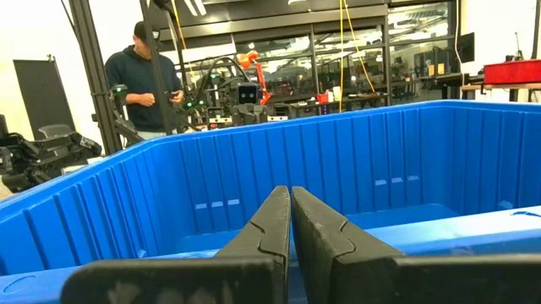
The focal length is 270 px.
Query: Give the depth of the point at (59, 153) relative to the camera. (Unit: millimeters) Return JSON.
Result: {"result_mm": 905}
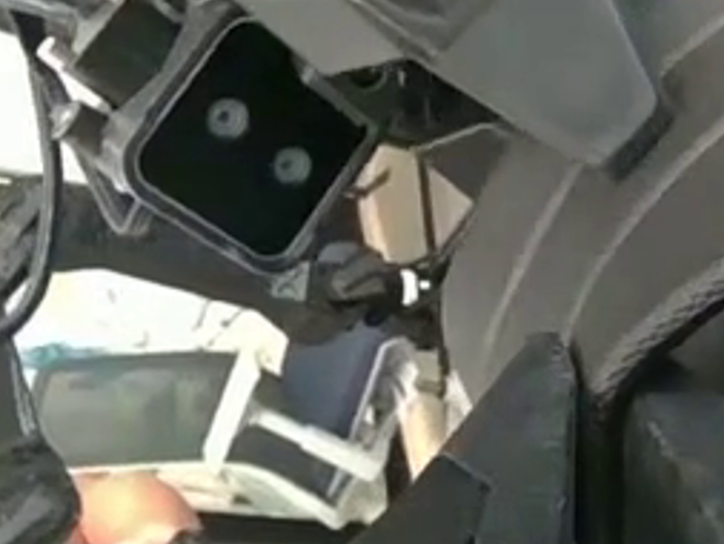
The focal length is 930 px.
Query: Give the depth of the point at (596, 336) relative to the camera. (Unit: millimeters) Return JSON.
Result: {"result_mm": 100}
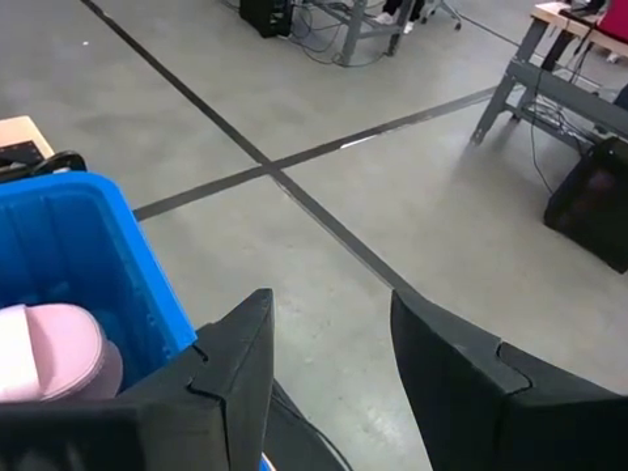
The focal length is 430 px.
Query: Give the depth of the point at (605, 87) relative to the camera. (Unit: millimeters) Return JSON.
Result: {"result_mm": 2463}
